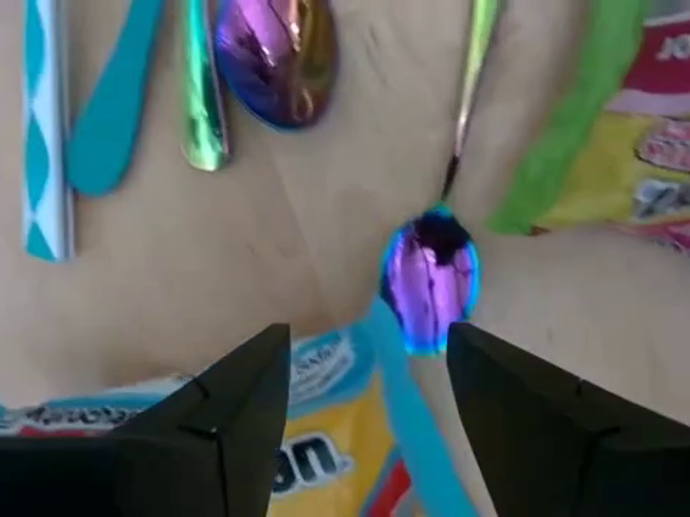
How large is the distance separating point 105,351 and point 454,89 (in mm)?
148

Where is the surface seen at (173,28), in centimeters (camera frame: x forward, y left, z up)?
(13.5, 5.1, 6.9)

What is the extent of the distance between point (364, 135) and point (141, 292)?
93mm

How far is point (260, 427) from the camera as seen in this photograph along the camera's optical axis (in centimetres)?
7.7

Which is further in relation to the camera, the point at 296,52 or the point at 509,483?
the point at 296,52

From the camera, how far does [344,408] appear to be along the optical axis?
0.366ft

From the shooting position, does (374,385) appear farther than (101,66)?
No

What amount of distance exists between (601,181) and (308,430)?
8.8 cm

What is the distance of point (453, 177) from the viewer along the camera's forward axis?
0.450ft

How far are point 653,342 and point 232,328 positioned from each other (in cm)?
13.3

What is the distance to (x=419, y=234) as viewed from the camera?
0.134 meters

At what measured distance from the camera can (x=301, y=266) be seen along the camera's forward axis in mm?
149

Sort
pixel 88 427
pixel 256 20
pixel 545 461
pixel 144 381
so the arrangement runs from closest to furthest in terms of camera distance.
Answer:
pixel 545 461, pixel 256 20, pixel 88 427, pixel 144 381

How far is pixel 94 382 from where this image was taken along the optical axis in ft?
0.554

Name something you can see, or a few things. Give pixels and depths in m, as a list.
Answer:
- purple spoon bowl [433, 276]: 0.132 m

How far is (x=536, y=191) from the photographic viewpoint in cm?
11.4

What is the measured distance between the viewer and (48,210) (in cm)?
14.3

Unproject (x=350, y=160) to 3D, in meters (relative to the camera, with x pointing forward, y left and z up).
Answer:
(0.139, -0.001, 0.030)
